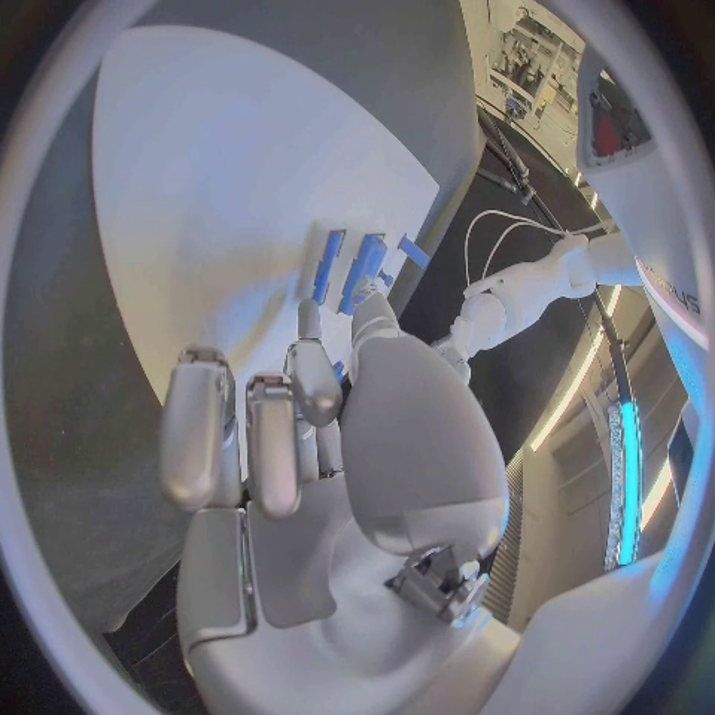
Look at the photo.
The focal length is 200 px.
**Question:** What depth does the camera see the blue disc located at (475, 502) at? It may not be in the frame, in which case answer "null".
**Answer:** null

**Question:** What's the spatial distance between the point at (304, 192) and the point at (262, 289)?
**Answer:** about 5.2 centimetres

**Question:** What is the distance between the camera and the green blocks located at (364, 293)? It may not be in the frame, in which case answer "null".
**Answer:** null

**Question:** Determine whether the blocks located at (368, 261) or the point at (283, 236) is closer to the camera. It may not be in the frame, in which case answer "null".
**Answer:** the point at (283, 236)

